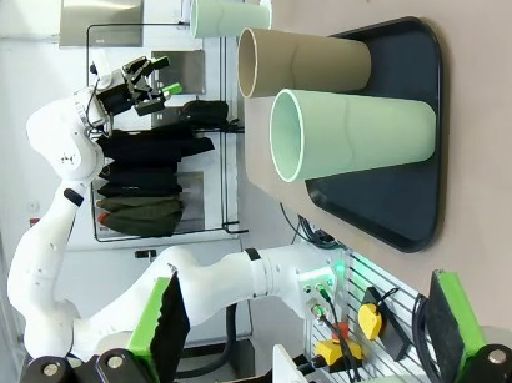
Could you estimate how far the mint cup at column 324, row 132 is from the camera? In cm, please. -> Maybe 39.2 cm.
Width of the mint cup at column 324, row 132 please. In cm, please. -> Close to 7.2 cm.
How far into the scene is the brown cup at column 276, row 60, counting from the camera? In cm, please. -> The brown cup at column 276, row 60 sits about 50.7 cm away.
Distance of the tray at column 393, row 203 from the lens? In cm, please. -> Estimated at 54.1 cm.
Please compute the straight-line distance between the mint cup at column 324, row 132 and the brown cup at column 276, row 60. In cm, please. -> They're about 15.3 cm apart.
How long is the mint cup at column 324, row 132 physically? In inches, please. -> 6.7 in.
